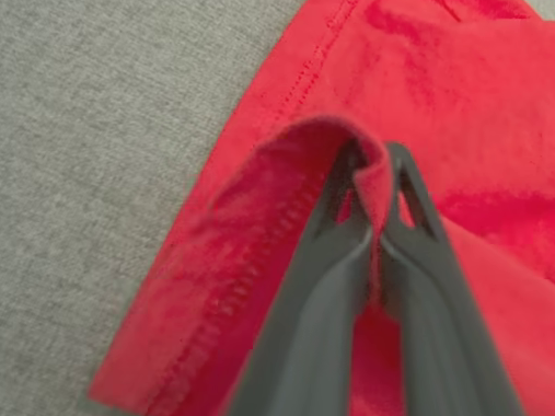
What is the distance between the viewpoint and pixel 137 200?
137 millimetres

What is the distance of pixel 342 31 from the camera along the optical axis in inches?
6.95

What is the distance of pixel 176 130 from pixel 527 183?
0.109 m

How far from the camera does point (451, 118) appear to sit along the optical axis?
6.64 inches

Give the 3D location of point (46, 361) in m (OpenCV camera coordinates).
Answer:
(-0.046, 0.030, 0.120)

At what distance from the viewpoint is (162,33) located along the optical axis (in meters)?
0.156

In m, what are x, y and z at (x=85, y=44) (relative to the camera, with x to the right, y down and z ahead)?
(-0.051, -0.044, 0.146)

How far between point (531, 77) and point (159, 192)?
133 mm

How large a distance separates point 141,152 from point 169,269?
0.033 m

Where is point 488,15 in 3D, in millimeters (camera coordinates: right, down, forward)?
(89, -81, 207)

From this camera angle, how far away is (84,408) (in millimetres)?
120

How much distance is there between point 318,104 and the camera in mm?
163

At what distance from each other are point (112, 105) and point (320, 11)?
0.075m

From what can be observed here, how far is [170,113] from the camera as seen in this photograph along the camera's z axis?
5.81 inches

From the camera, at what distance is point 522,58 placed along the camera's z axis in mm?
180

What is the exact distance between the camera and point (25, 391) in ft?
0.385
